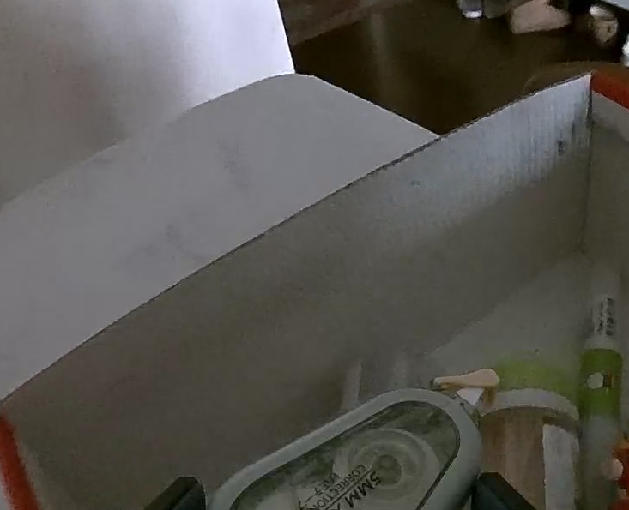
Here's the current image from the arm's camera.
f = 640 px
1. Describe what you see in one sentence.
I see the inside of an open white cardboard box holding a grey correction tape dispenser, a container with a green top and a green and white tube, with a dark surface in the background.
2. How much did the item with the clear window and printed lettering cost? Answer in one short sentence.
I can't tell its price from the photo.
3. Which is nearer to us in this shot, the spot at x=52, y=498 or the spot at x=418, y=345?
spot at x=52, y=498
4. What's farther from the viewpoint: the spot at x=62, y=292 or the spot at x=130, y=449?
spot at x=62, y=292
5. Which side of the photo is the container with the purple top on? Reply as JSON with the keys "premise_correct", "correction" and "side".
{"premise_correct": false, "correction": "The container's top is light green, not purple.", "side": "right"}
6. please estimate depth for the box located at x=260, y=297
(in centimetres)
21.4
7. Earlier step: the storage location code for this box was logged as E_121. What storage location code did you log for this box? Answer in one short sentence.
The logged storage location code is E_121.
